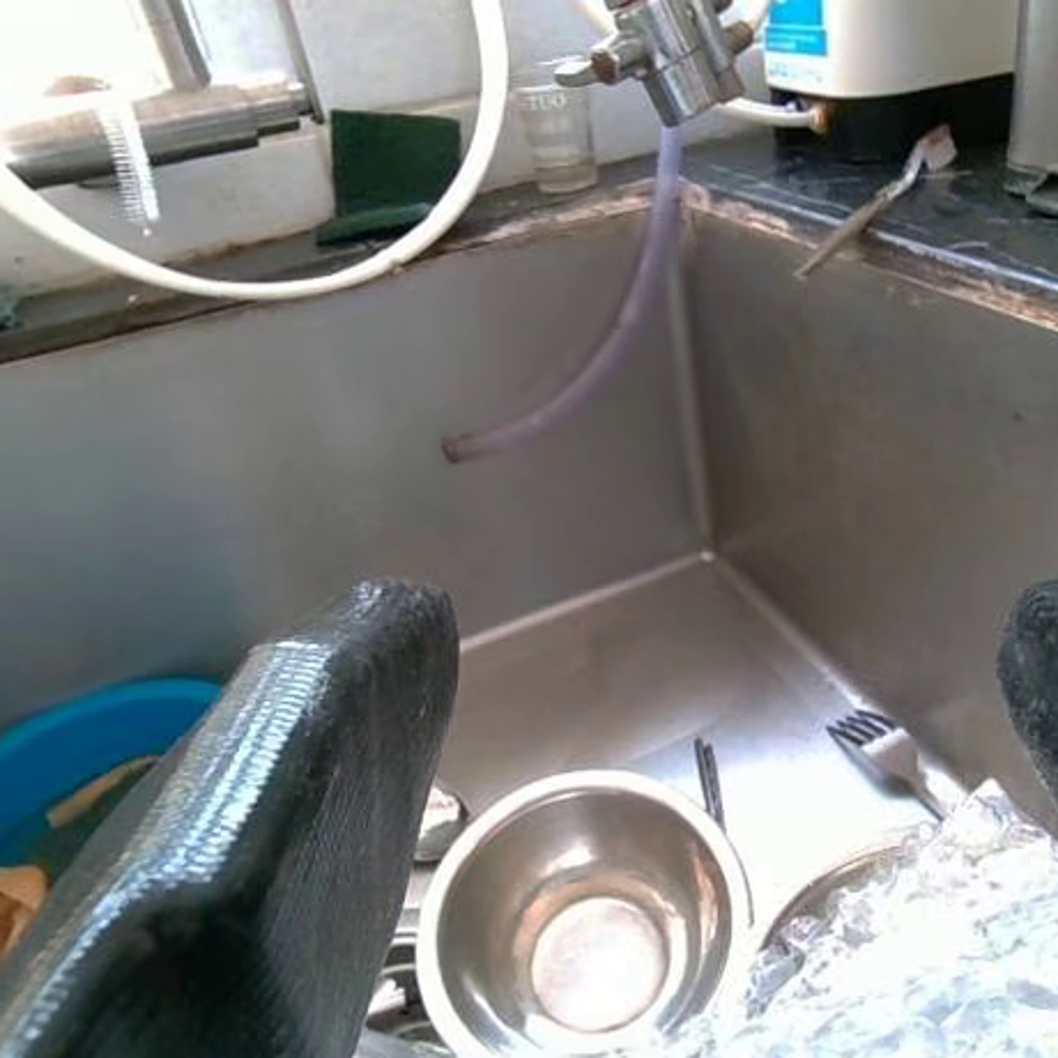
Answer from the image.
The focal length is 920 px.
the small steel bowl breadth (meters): 0.127
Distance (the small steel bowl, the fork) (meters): 0.159
